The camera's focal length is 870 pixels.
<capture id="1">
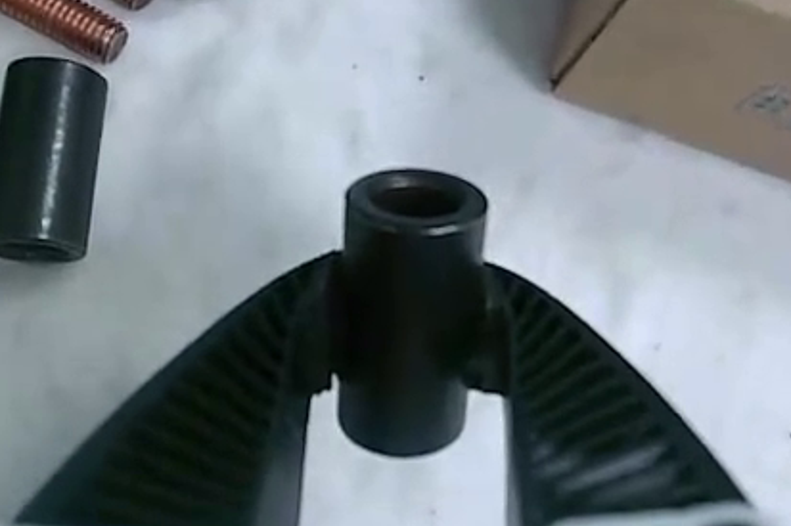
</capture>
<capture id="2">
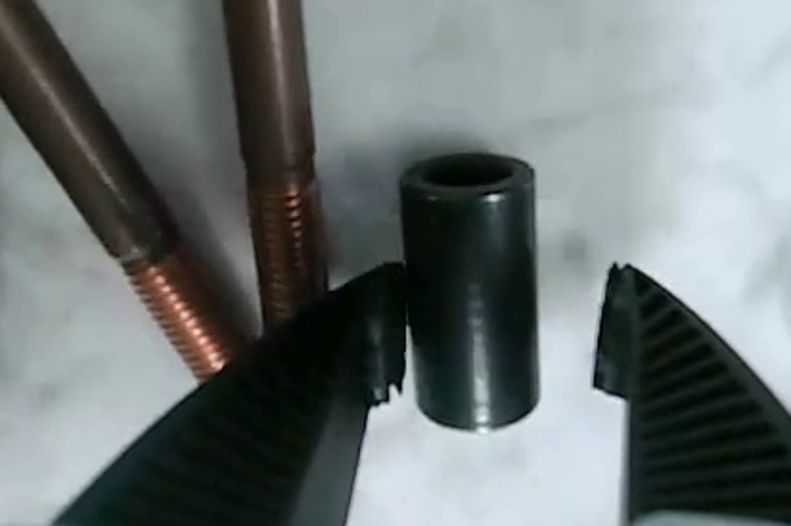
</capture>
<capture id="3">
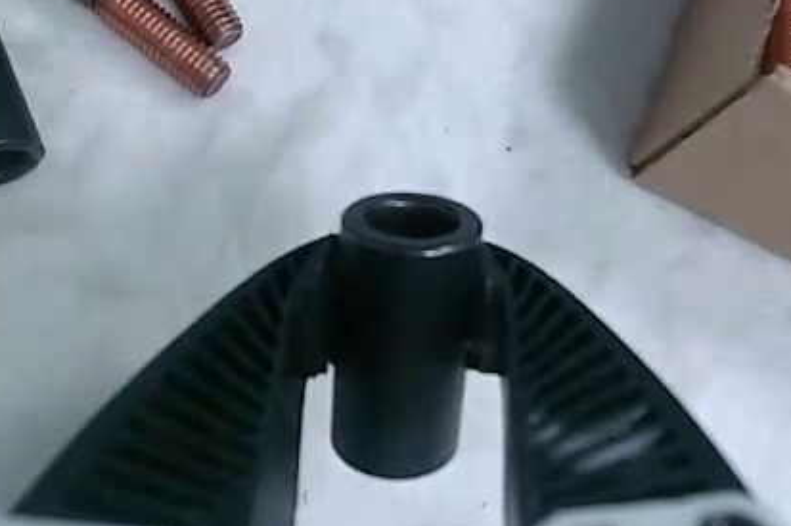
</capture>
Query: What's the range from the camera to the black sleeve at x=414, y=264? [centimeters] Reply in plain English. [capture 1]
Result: From where the picture was taken, the black sleeve at x=414, y=264 is about 11.2 cm away.
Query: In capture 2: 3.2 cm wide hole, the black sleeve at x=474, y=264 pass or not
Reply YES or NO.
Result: YES
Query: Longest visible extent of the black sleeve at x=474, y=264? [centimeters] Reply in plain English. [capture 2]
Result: Judging from the image, the black sleeve at x=474, y=264 is about 3.7 cm long.
